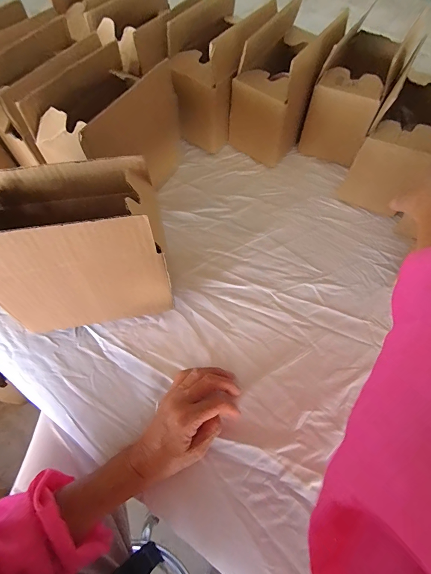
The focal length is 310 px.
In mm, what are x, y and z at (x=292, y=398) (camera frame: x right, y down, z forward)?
(90, 130, 359)

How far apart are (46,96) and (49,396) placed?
355 mm

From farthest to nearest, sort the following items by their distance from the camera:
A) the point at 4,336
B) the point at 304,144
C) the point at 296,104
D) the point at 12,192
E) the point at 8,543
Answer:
1. the point at 304,144
2. the point at 296,104
3. the point at 4,336
4. the point at 12,192
5. the point at 8,543

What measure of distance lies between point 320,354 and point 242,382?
0.103 meters

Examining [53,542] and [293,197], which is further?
[293,197]

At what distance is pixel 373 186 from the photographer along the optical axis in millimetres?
439

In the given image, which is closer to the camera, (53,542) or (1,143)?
(53,542)

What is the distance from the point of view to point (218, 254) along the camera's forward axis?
0.444 metres

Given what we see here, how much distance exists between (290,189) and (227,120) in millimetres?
147

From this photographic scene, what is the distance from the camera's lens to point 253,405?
0.354m

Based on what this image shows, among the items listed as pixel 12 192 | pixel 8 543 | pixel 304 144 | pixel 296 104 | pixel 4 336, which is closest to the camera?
pixel 8 543

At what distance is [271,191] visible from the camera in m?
0.505

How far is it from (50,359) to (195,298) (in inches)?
7.67

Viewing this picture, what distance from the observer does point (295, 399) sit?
358 millimetres

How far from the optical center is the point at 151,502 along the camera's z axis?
335 mm

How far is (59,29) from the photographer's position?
0.442 m

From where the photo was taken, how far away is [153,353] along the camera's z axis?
378 millimetres

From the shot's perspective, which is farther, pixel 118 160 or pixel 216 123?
pixel 216 123

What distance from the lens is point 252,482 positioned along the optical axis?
323mm

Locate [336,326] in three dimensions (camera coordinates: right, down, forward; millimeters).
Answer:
(155, 51, 397)

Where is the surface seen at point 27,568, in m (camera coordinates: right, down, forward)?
(-0.160, 0.240, 0.259)

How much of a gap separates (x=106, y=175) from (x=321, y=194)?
34.4 cm

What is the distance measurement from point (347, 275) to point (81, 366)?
37.0cm
